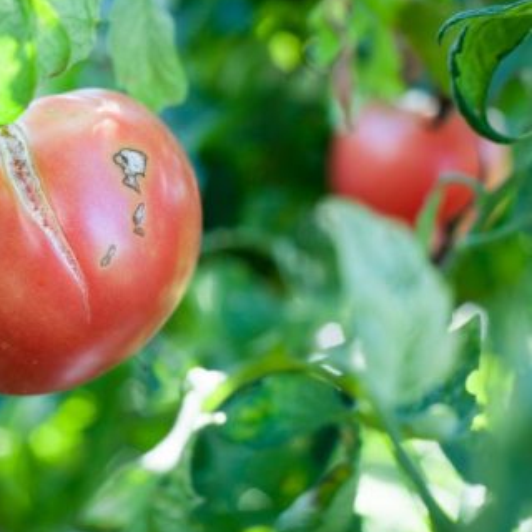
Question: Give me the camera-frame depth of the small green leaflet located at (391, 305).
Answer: About 580 mm.

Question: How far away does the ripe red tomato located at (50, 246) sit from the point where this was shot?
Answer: Looks like 489 mm.

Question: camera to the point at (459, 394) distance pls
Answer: Close to 567 mm.

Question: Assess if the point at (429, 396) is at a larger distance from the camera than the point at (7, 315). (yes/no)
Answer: yes

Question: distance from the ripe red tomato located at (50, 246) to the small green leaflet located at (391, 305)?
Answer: Approximately 134 mm.

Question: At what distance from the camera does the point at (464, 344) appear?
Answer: I'd estimate 579 mm.

